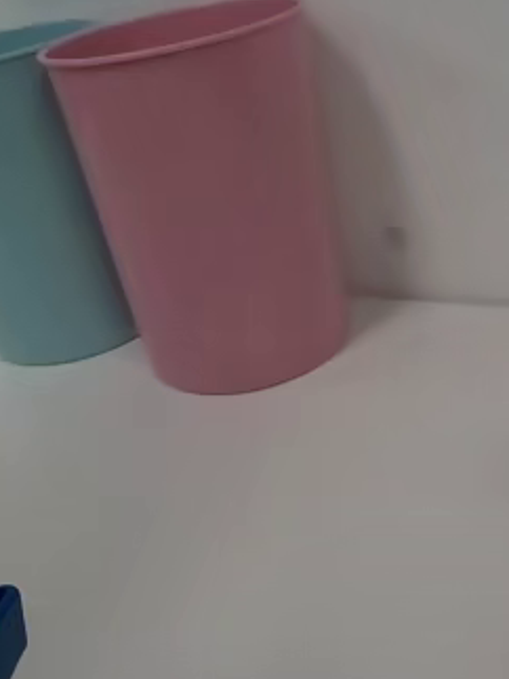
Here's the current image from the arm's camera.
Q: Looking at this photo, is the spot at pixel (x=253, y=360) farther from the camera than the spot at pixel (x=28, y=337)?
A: nope
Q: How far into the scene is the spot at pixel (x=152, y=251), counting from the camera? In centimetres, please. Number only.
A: 51.1
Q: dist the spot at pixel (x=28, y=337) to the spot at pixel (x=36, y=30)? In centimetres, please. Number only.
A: 24.4
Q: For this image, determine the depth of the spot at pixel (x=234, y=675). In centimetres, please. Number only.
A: 34.7
